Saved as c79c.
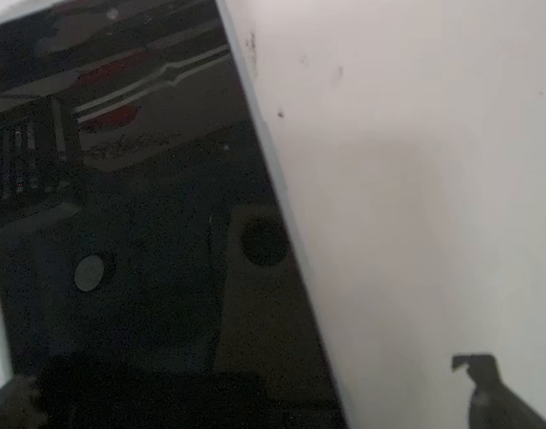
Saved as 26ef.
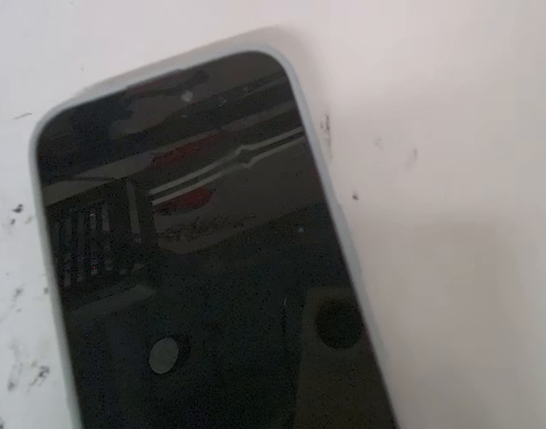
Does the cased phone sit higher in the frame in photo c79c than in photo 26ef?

Yes

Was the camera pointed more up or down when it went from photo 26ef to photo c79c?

Down

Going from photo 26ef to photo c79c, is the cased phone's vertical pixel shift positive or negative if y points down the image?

Negative

